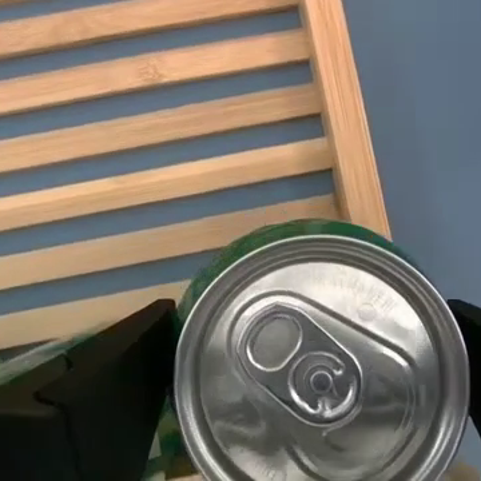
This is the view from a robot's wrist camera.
Distance between end-effector fingertips and the green can near [318, 362]?
1: 0.085 m 2: 0.040 m 3: 0.009 m 4: 0.019 m
4
